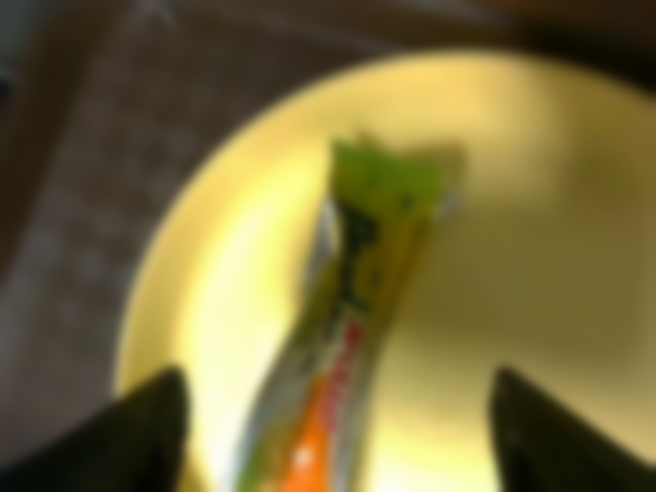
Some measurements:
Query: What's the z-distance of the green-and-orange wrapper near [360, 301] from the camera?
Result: Depth: 4.6 in.
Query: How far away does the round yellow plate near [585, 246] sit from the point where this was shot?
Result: Roughly 5.0 in from the viewpoint.
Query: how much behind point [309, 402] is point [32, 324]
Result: I'd say 1.8 in.
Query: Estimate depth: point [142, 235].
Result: Roughly 6.1 in from the viewpoint.
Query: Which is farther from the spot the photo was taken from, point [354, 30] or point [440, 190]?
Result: Point [354, 30], I'd say.
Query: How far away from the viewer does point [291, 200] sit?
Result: I'd estimate 5.3 in.
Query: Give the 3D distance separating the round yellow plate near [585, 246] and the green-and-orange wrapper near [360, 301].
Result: Just about 2.7 in.
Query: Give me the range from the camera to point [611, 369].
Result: Point [611, 369] sits about 4.9 in away.
